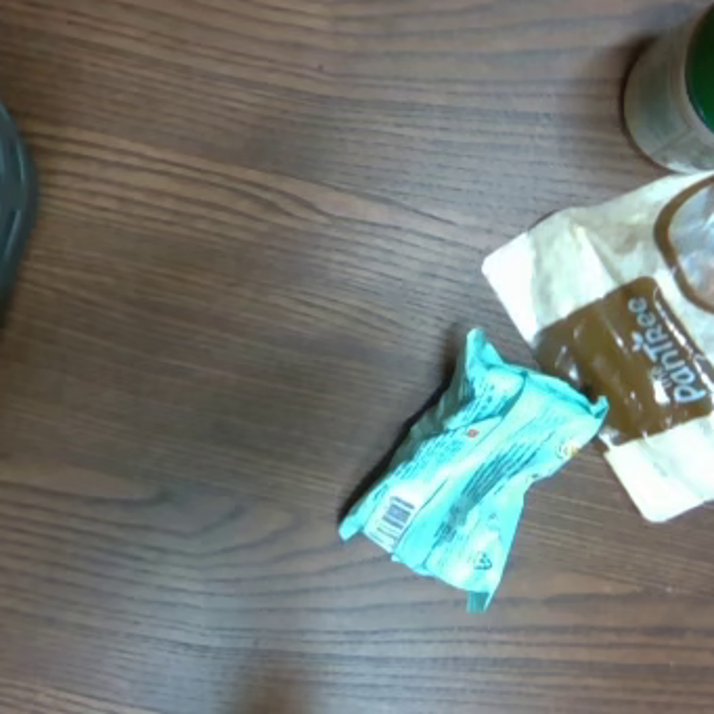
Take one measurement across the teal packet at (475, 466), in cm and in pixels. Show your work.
Real size ≈ 11.1 cm
Edges: (411, 569), (536, 370)
Size in pixels = √((536 - 411)² + (569 - 370)²) = 235 px
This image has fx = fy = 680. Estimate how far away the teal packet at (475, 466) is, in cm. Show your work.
Distance from the camera = focal length · real size / size in pixels = 680 · 11.1 / 235 = 32.1 cm
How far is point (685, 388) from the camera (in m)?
0.337
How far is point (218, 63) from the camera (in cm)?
31.7
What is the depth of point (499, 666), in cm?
35.5
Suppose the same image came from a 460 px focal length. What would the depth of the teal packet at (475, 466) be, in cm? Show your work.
Distance from the camera = focal length · real size / size in pixels = 460 · 11.1 / 235 = 21.7 cm
